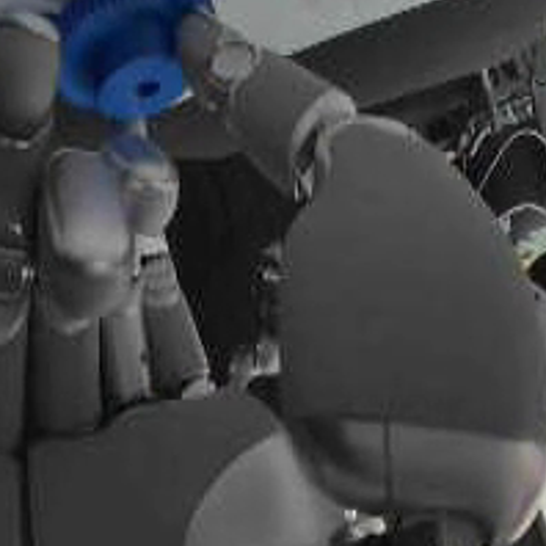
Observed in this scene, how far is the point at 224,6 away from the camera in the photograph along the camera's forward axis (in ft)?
0.497

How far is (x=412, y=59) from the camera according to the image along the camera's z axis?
1.220ft

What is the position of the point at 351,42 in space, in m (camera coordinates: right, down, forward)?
(0.066, -0.143, 0.268)

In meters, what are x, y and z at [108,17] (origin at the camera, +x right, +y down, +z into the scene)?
(-0.051, -0.064, 0.096)

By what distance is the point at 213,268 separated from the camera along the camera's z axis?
1280 millimetres

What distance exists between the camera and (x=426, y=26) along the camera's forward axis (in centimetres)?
27.6

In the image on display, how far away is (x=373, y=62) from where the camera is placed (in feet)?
1.114

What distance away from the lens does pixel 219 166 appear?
143.9cm

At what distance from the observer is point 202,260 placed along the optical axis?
1215mm

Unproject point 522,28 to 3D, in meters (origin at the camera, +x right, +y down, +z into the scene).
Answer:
(0.304, -0.208, 0.345)

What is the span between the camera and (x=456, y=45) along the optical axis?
14.11 inches

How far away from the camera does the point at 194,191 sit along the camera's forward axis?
121.8cm
